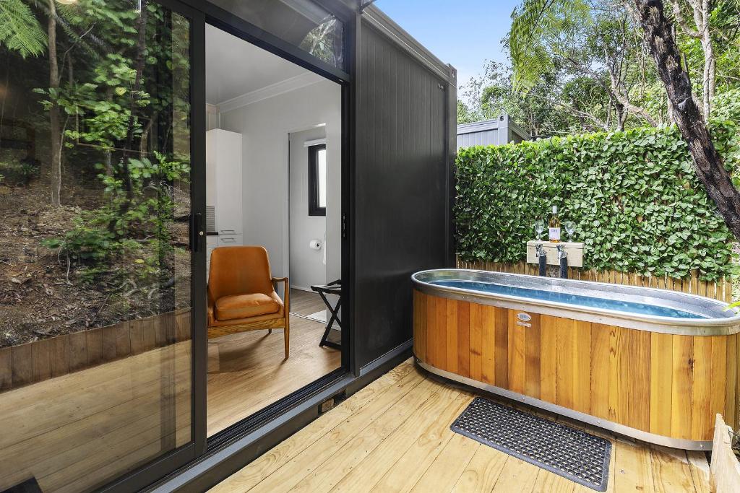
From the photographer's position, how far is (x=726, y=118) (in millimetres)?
2639

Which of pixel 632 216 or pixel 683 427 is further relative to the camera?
pixel 632 216

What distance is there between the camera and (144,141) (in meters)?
1.48

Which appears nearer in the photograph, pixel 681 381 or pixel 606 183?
pixel 681 381

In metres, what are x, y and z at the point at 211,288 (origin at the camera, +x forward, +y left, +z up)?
(3.18, 1.36, -0.36)

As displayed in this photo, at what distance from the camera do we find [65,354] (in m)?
1.28

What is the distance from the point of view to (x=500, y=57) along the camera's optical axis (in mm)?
10812

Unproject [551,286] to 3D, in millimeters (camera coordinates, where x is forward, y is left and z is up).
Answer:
(2822, -1379, -302)

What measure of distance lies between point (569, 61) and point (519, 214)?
658 cm

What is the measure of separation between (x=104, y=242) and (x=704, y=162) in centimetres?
340

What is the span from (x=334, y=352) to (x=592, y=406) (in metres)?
1.95

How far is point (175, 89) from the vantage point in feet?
5.18

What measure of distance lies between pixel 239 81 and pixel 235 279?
2.72 m

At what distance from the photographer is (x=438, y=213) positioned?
3.72 m

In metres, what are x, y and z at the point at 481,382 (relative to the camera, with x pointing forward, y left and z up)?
(2.49, -0.75, -0.92)

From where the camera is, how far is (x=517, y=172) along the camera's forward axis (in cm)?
350

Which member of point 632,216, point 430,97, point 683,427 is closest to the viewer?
point 683,427

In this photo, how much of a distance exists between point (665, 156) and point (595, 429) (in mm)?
2050

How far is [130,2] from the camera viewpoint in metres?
1.42

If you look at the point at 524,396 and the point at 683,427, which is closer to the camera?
the point at 683,427

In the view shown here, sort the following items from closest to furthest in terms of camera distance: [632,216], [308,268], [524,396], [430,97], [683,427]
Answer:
[683,427] < [524,396] < [632,216] < [430,97] < [308,268]

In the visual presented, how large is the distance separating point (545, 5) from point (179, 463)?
3546 millimetres

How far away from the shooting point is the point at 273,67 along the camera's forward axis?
420 cm
